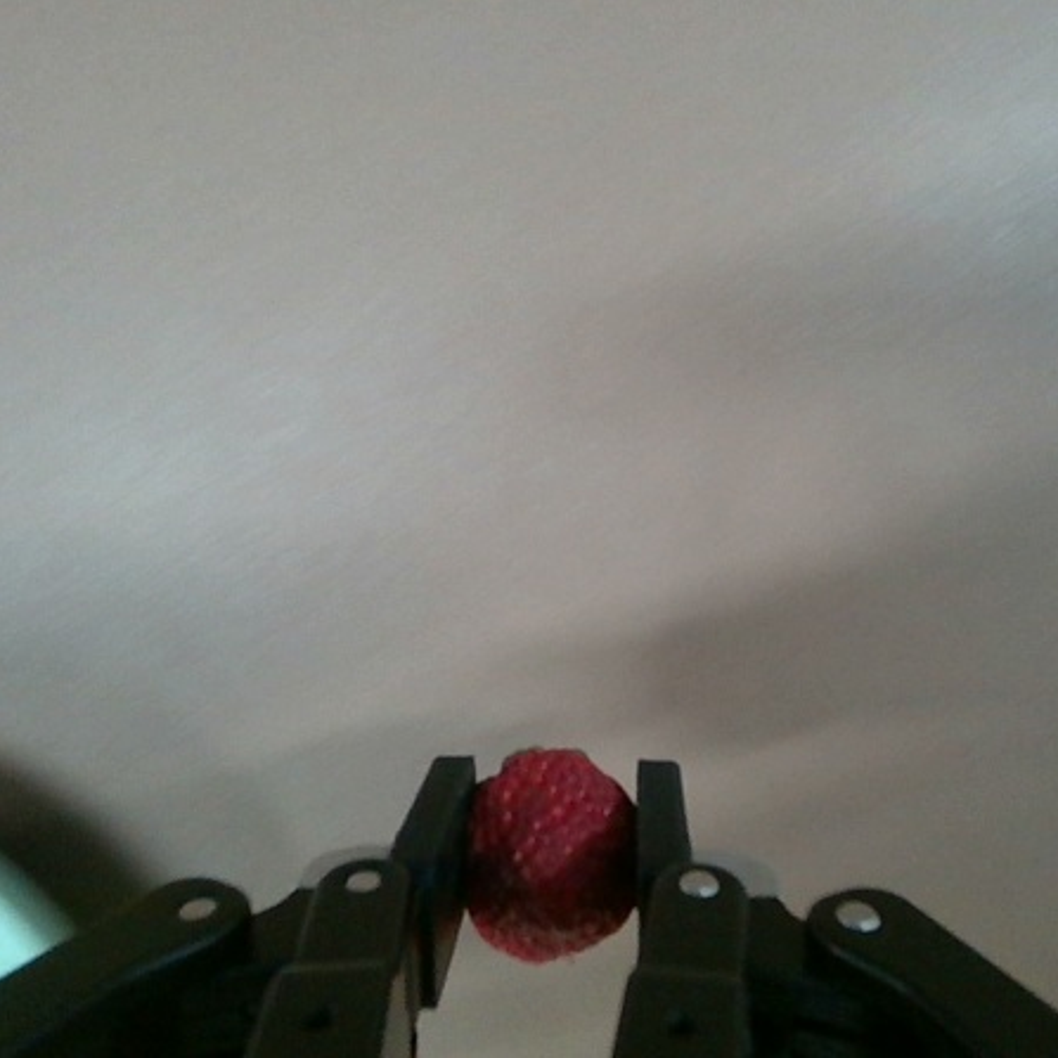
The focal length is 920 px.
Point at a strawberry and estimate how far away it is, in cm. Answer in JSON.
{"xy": [547, 822], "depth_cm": 14.2}
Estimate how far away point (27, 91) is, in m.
0.203
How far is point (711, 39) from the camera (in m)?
0.196
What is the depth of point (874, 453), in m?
0.207
